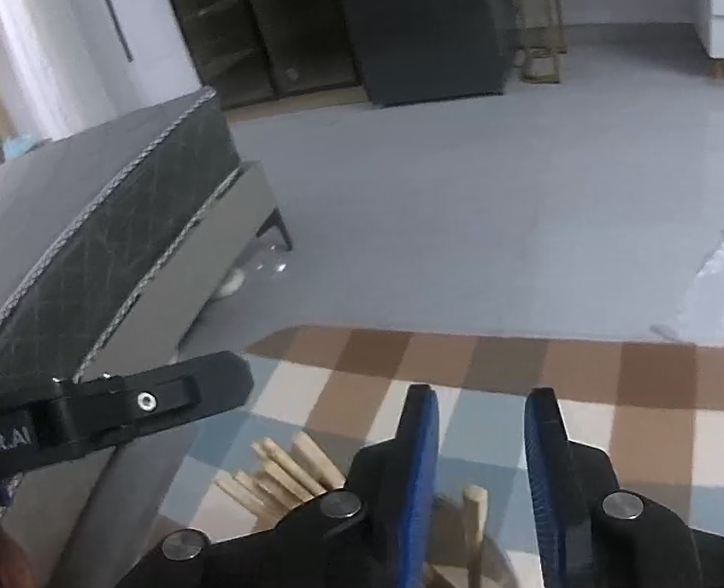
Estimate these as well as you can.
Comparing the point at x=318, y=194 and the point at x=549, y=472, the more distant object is the point at x=318, y=194.
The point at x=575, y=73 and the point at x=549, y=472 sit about 72.2 in from each other.
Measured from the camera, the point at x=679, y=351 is 14.5 in away.
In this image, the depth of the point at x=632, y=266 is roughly 36.3 in.
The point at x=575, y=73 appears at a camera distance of 62.7 in.
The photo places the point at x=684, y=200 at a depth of 39.3 in.
